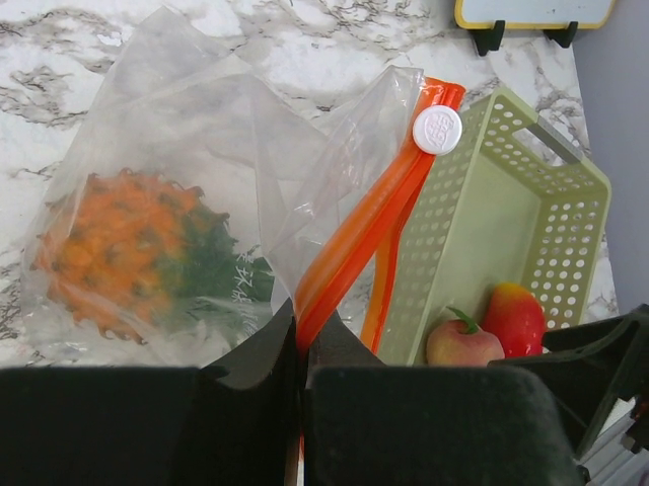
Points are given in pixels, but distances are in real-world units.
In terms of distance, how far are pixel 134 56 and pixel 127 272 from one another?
0.169m

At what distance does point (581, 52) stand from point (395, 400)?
74.3 cm

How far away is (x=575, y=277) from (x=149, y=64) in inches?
18.54

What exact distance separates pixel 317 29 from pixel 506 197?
29.5cm

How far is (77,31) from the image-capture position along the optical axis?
289 millimetres

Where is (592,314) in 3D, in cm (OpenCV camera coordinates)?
(38.5, 9.6, 57.3)

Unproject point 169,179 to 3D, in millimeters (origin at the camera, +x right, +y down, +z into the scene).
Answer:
(-123, -53, 307)

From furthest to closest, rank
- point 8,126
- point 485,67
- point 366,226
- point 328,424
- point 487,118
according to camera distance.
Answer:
point 485,67
point 487,118
point 8,126
point 366,226
point 328,424

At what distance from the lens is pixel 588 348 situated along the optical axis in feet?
0.772

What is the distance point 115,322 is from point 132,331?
1.4cm

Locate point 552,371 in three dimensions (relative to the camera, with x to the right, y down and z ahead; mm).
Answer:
(145, 80, 255)

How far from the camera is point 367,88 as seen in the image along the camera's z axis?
39.6 cm

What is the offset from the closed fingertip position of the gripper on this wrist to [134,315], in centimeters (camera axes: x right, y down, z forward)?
(-13.4, 3.1, 13.9)

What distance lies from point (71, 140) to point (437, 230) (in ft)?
0.968

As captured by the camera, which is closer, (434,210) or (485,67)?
(434,210)

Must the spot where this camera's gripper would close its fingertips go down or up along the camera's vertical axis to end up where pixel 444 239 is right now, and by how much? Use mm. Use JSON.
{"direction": "up", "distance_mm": 26}

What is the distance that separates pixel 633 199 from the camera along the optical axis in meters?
0.580

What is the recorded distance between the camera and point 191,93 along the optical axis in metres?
0.323

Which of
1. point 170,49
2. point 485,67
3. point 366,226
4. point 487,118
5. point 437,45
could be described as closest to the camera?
point 366,226

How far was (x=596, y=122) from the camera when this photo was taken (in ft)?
1.957

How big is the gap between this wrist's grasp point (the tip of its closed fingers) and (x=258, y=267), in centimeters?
17.9

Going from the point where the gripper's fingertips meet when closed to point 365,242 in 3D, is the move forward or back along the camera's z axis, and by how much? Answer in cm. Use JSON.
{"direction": "back", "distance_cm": 4.8}

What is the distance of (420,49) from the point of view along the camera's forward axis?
437 mm

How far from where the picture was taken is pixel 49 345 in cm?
27.6

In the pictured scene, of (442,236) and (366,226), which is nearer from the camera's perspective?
(366,226)

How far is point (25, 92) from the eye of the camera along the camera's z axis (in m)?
0.274

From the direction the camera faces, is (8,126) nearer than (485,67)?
Yes
